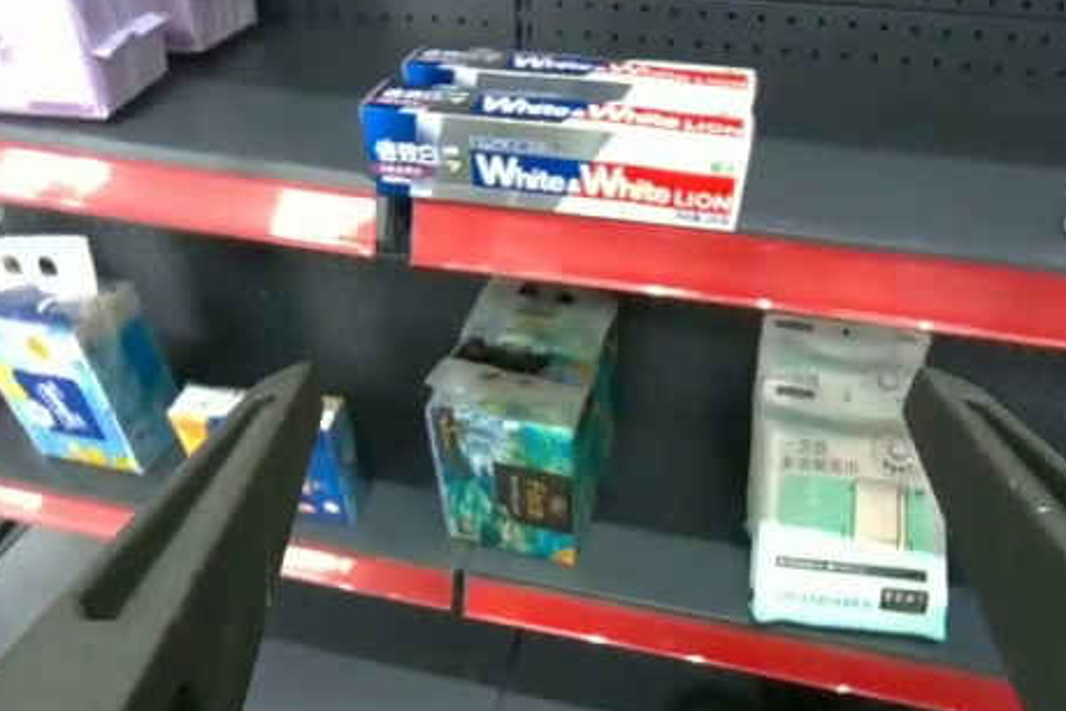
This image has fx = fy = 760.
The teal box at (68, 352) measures 6.4 inches across.
